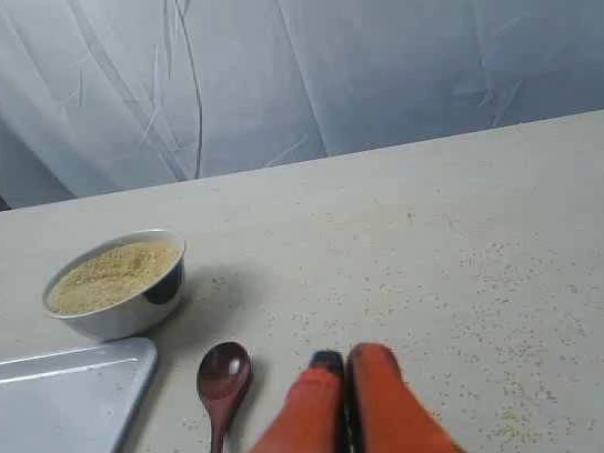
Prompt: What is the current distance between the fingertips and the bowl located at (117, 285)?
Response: The gap is 39.4 centimeters.

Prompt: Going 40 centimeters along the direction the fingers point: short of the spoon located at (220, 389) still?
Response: No

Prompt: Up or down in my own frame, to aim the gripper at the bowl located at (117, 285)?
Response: In the gripper's own frame, the vertical direction toward the bowl located at (117, 285) is down.

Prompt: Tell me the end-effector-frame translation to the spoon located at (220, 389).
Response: Go 8.4 centimeters left, 15.3 centimeters down and 22.1 centimeters forward.

